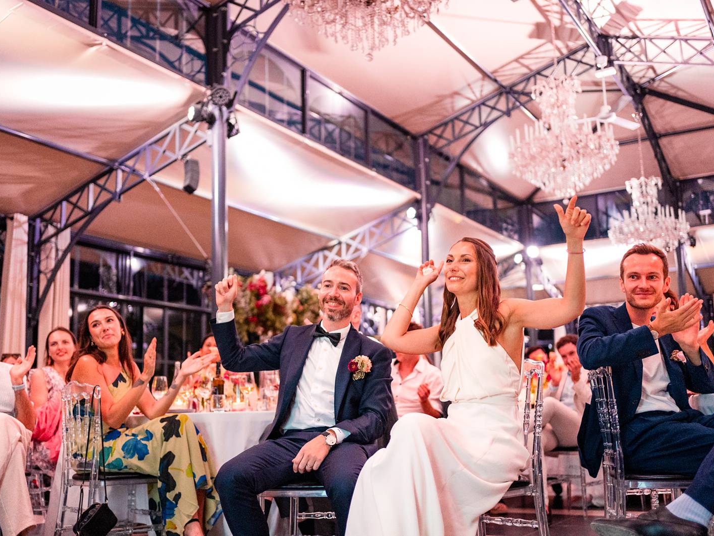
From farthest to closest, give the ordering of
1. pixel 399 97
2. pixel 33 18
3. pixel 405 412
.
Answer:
pixel 399 97, pixel 33 18, pixel 405 412

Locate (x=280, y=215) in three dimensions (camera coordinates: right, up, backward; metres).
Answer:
(-1.23, 0.84, -11.83)

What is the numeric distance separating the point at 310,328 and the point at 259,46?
5489 mm

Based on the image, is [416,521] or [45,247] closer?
[416,521]

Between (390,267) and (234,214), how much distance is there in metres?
4.28

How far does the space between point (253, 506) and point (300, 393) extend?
1.84 feet

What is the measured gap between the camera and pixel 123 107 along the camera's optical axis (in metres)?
8.15

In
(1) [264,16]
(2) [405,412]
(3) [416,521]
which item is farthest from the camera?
(1) [264,16]

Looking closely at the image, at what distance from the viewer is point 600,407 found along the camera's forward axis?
116 inches

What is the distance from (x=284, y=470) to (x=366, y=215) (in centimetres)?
992

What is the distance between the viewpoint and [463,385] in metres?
2.70

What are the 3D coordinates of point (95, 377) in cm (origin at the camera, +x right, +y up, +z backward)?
(-135, -56, -379)

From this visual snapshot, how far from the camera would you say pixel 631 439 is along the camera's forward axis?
9.76ft

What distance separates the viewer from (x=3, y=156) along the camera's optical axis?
835 cm

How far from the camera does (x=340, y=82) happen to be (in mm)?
11243

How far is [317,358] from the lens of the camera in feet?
11.1

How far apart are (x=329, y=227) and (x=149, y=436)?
9.31 metres

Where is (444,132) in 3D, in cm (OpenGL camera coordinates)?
(159, 247, -1342)

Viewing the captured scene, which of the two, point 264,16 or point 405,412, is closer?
point 405,412

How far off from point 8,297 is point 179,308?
10.4ft

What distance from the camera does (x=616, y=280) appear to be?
17.3 m

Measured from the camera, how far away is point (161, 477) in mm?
3582

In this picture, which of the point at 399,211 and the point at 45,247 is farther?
the point at 399,211
